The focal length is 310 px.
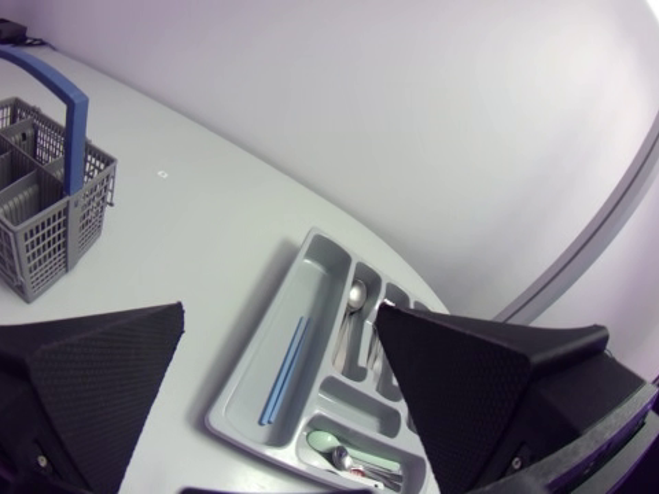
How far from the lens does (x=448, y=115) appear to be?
0.637m

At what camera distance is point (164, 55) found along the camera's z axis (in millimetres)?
592

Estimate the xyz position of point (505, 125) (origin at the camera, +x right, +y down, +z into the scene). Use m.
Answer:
(0.436, -0.280, 0.626)

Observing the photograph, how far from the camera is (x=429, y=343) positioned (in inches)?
2.94

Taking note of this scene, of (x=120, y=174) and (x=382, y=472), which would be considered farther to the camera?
(x=120, y=174)

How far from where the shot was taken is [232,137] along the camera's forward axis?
710 millimetres

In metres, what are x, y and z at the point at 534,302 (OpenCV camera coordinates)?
(0.472, 0.129, 0.592)

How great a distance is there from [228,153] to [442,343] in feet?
2.221

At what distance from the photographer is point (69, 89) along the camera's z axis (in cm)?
15.1

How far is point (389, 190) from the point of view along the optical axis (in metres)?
0.751

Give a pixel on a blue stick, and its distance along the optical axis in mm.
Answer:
[284,368], 354 mm

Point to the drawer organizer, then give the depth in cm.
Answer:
[273, 312], 35.1 cm

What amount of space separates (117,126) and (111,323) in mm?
625

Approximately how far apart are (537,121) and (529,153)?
0.279 feet

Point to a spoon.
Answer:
[354, 294]

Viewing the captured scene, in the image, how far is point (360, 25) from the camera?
54.5 centimetres

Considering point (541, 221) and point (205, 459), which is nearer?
point (205, 459)

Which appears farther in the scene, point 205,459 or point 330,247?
point 330,247

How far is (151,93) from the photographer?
2.130ft

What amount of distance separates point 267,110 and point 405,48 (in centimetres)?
35.2
